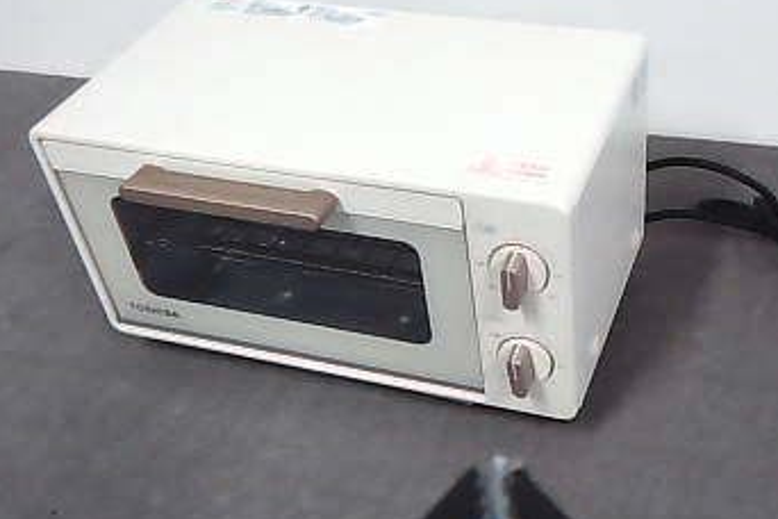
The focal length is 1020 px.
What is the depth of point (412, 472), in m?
0.685
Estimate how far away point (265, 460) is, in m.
0.697
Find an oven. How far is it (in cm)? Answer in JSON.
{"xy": [353, 194], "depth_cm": 60.1}
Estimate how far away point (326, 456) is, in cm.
69.8
